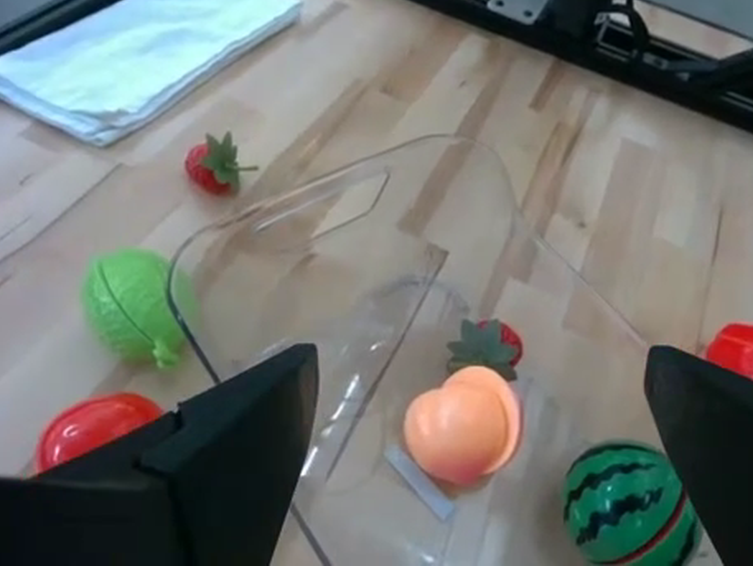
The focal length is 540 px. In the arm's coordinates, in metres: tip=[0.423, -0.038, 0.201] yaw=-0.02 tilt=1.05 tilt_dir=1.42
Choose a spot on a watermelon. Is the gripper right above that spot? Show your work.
Watermelon: at (628, 499)
Going straight down, the gripper lands at: (375, 560)
Offset right in the picture: about 0.102 m
Offset up in the picture: about 0.015 m
Picture right, in the arm's axes = (cos(yaw), sin(yaw)) = (cos(-0.02), sin(-0.02)) = (1.000, -0.020)
Picture up, in the arm's axes = (-sin(yaw), cos(yaw)) = (0.020, 1.000)
Move = offset right * picture right + offset up * picture up = 0.102 * (1.000, -0.020) + 0.015 * (0.020, 1.000) = (0.102, 0.013) m
New position = tip + move = (0.423, -0.038) + (0.102, 0.013) = (0.525, -0.025) m
Length of the move = sqrt(0.102^2 + 0.013^2) = 0.103 m
Lined up (within 0.02 m)? 0.103 >= 0.02, so no
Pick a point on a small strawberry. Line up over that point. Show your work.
Small strawberry: at (485, 342)
Going straight down, the gripper lands at: (375, 560)
Offset right in the picture: about 0.049 m
Offset up in the picture: about 0.103 m
Picture right, in the arm's axes = (cos(yaw), sin(yaw)) = (cos(-0.02), sin(-0.02)) = (1.000, -0.020)
Picture up, in the arm's axes = (-sin(yaw), cos(yaw)) = (0.020, 1.000)
Move = offset right * picture right + offset up * picture up = 0.049 * (1.000, -0.020) + 0.103 * (0.020, 1.000) = (0.051, 0.102) m
New position = tip + move = (0.423, -0.038) + (0.051, 0.102) = (0.474, 0.064) m
Length of the move = sqrt(0.051^2 + 0.102^2) = 0.114 m
Lined up before the move (within 0.02 m)? 0.114 >= 0.02, so no
